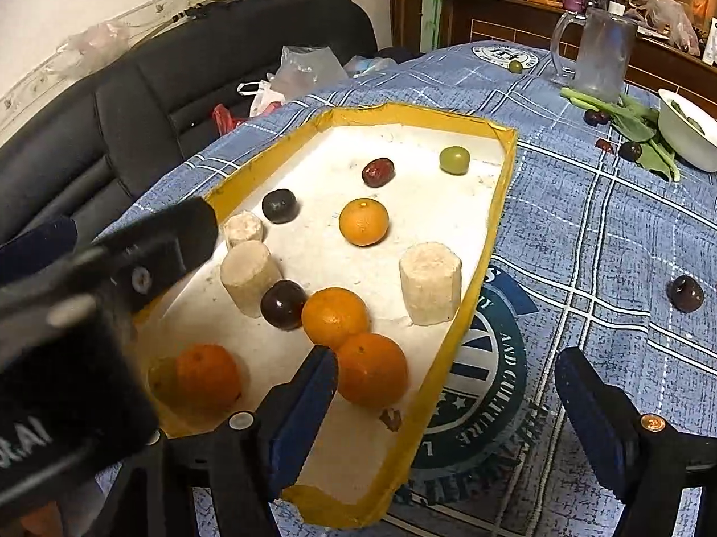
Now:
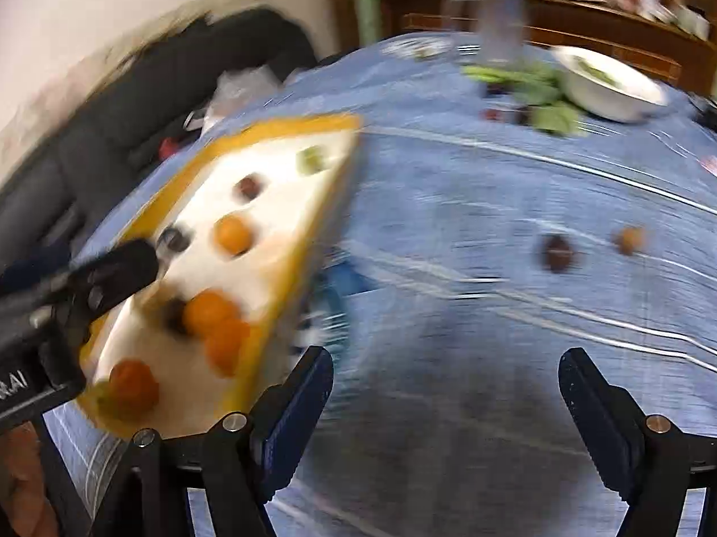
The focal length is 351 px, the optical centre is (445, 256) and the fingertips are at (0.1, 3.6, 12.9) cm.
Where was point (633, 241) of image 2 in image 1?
out of view
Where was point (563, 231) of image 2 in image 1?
[684, 273]
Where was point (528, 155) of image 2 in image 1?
[646, 193]
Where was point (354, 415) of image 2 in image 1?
[544, 443]
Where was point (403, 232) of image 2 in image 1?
[553, 254]
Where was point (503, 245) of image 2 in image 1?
[642, 280]
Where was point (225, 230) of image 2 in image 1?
[360, 214]
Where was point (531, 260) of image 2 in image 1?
[665, 297]
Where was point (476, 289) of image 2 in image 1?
[630, 320]
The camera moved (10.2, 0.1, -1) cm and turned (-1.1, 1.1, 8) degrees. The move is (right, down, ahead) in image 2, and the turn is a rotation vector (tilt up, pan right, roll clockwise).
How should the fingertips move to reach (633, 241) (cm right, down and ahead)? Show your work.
Same point in image 1: out of view, so can't triangulate
Depth ~ 22.8 cm
Right of the camera ~ 13.7 cm
Down from the camera ~ -1.1 cm
Offset = (right, down, depth) - fingertips = (13.7, -1.1, 22.8) - (0.1, 3.6, 12.9) = (13.6, -4.7, 9.9) cm
If I closed now, would that point be between the fingertips? no
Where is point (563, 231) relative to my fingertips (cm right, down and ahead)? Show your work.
Same point in image 1: (684, 273)
Lens distortion: too large to triangulate
Depth ~ 25.1 cm
Right of the camera ~ 8.9 cm
Down from the camera ~ -1.9 cm
Offset = (right, down, depth) - fingertips = (8.9, -1.9, 25.1) - (0.1, 3.6, 12.9) = (8.8, -5.5, 12.2) cm
If I closed now, would that point be between the fingertips? no
